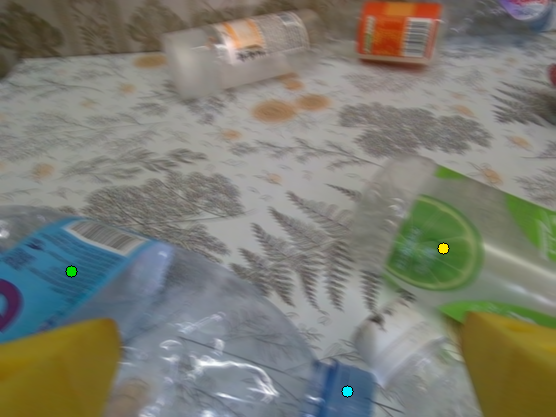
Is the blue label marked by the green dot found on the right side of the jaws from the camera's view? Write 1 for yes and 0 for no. 0
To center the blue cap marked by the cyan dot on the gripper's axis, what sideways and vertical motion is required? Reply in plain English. 0.020 m right and 0.030 m down in the tool frame.
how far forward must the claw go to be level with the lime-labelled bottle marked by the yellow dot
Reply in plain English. 0.053 m in the pointing direction.
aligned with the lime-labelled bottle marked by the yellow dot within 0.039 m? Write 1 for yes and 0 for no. 0
